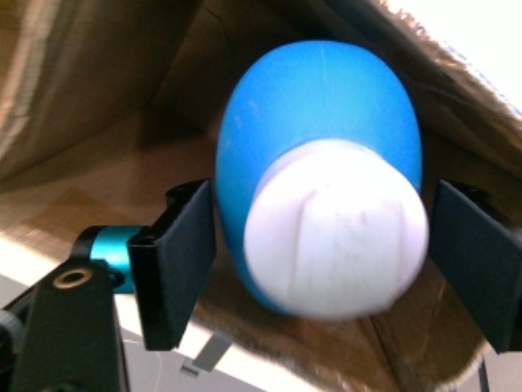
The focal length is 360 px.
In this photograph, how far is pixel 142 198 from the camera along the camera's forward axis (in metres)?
0.140

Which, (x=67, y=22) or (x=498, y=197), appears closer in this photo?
(x=67, y=22)

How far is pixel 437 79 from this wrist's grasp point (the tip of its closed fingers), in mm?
53

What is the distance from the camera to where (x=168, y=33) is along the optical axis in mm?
184

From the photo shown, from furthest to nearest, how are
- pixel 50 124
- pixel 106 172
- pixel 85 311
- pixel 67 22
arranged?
1. pixel 106 172
2. pixel 50 124
3. pixel 67 22
4. pixel 85 311

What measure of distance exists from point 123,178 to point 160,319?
8.2cm

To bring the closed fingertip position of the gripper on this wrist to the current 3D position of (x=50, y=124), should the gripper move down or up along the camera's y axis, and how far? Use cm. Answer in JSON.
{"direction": "up", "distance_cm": 2.8}

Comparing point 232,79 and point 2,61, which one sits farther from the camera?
point 232,79

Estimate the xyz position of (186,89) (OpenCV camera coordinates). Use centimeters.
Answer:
(-4.9, -7.1, 24.1)

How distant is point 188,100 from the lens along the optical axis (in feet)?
0.799

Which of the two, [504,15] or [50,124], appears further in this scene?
[504,15]

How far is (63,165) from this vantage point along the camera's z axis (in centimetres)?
12.8

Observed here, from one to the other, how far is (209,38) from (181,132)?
0.210 ft

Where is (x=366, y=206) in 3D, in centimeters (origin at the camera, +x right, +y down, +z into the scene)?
(2.0, 0.2, 6.6)

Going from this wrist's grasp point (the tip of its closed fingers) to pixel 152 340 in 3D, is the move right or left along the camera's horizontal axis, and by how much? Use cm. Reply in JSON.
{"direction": "left", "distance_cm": 4.3}

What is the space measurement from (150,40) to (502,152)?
0.475 ft

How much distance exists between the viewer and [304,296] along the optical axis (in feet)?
0.242

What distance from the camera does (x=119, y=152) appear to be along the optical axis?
0.159 meters

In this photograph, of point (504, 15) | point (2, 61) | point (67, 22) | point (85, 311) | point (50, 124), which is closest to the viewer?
point (85, 311)

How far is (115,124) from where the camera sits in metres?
0.179

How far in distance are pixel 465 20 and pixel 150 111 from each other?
212 mm

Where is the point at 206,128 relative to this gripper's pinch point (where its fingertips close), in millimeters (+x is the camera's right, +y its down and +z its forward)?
(-57, -54, 137)

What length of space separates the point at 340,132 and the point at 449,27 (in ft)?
0.648

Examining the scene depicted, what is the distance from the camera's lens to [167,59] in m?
0.211

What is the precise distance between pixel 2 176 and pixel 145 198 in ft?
0.157

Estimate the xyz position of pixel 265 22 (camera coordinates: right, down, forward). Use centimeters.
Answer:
(0.3, -10.9, 22.2)

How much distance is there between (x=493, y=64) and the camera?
22.9 cm
